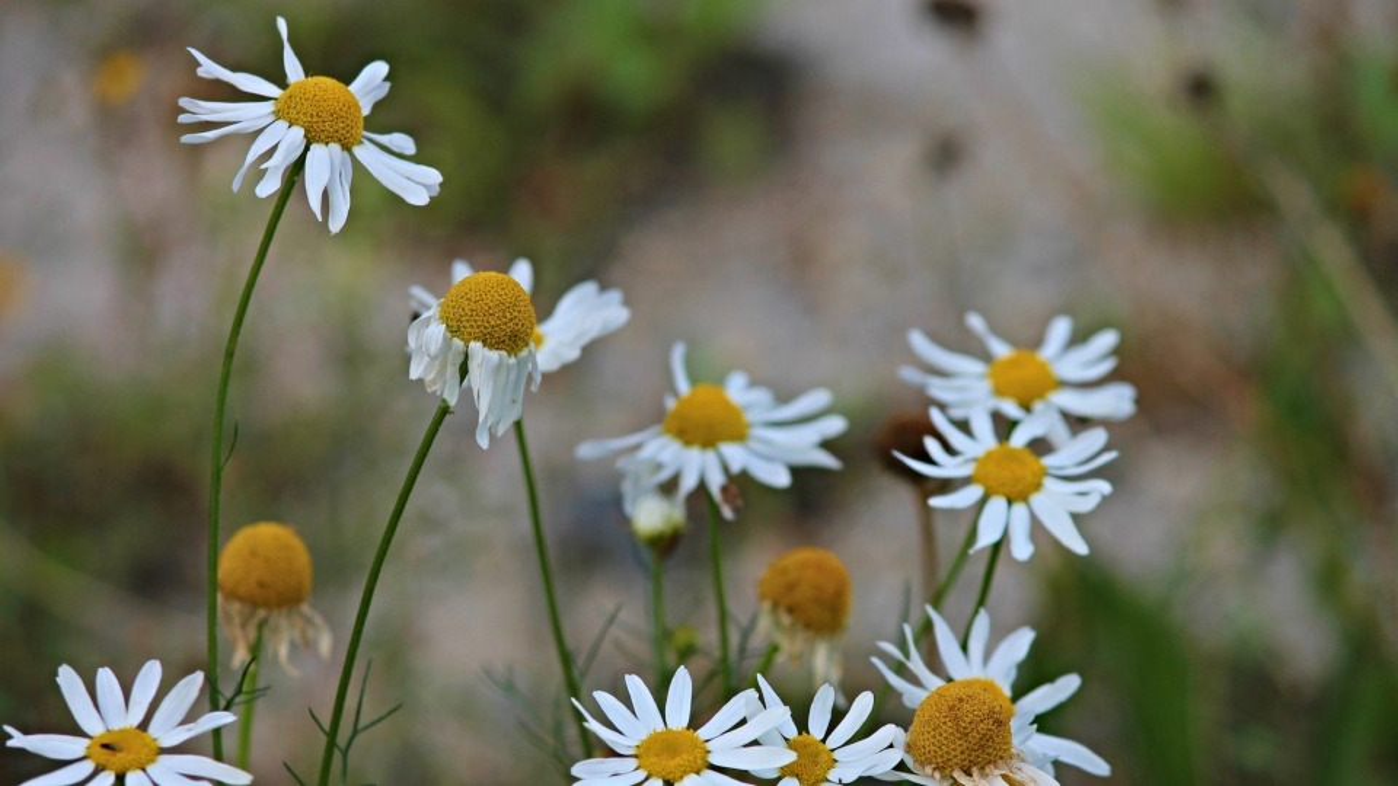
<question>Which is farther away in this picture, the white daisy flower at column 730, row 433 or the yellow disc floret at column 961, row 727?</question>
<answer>white daisy flower</answer>
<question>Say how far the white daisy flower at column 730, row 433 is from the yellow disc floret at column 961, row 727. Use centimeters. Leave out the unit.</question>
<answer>7.7</answer>
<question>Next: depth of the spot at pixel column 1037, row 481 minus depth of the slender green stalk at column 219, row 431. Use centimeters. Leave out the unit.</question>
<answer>4.7</answer>
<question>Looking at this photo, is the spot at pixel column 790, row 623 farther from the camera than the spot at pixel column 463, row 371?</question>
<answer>yes</answer>
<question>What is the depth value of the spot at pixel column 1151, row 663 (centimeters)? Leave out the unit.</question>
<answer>37.5</answer>
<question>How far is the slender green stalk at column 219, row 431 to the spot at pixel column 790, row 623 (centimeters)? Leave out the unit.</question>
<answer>9.6</answer>
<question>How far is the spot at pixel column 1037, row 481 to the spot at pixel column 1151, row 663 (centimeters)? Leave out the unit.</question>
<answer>12.7</answer>
